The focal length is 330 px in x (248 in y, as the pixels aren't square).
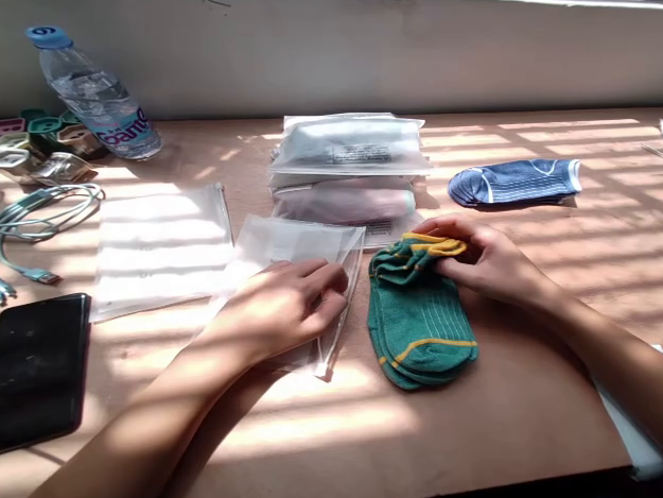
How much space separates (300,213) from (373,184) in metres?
0.102

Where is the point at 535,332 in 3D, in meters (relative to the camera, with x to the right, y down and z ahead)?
(0.207, 0.111, 0.331)

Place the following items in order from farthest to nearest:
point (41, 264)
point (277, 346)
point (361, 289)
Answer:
point (41, 264), point (361, 289), point (277, 346)

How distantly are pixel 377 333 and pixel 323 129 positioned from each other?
1.027 feet

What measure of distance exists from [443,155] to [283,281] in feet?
1.166

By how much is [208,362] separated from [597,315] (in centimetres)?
32.4

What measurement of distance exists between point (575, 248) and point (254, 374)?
401 mm

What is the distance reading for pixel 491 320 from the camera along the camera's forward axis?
0.343m

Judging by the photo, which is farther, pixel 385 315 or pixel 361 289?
pixel 361 289

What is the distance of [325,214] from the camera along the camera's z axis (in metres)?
0.395

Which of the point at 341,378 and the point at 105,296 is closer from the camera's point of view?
the point at 341,378

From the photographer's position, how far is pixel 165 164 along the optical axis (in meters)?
0.491

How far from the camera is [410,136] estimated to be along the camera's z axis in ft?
1.267

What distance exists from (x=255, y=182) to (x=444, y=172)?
270 millimetres

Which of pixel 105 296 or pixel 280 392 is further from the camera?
pixel 105 296

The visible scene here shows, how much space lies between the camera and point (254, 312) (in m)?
0.296

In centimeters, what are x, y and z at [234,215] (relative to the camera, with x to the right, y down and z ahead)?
(-12.0, -5.9, 43.5)

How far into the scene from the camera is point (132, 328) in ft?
1.203

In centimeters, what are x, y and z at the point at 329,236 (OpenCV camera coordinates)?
(0.0, -2.1, 38.4)

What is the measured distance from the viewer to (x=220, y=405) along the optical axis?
12.95 inches

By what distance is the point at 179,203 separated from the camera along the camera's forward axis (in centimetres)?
44.3

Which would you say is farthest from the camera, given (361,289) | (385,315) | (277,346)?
(361,289)

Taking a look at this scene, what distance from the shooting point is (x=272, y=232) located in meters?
0.389
